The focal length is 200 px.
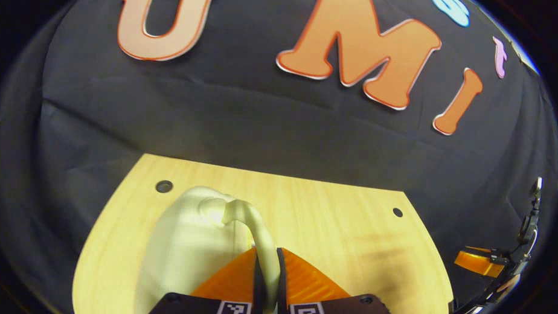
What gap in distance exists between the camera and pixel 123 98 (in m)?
0.413

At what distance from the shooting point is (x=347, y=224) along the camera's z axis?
1.975ft

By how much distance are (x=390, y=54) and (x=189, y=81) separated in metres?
0.493

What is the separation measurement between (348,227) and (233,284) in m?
0.607

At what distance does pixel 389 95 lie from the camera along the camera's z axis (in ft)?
1.349

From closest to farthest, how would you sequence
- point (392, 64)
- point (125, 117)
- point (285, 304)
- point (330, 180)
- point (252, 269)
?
point (285, 304) < point (252, 269) < point (392, 64) < point (125, 117) < point (330, 180)

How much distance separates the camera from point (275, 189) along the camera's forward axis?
2.211 feet

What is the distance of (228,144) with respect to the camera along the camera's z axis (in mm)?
583

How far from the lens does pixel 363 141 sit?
528 mm

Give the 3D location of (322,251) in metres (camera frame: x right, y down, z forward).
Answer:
(0.132, 0.311, 0.492)

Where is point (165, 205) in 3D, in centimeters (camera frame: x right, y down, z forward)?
(-34.0, 16.0, 49.2)

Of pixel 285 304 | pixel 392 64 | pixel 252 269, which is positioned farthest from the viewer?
pixel 392 64

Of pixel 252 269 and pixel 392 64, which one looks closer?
pixel 252 269

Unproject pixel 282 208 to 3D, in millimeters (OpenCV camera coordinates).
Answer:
(14, 188, 608)

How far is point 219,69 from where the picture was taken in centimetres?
40.2

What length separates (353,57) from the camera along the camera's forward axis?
1.188 ft

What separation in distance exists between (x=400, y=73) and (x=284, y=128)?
36.2cm

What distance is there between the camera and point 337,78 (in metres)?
0.410

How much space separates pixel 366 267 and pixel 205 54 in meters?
0.793

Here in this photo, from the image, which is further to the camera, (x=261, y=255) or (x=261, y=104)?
(x=261, y=104)

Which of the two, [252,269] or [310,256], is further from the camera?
[310,256]

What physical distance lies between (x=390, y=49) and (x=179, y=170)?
0.766 meters

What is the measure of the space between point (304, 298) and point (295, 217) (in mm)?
537
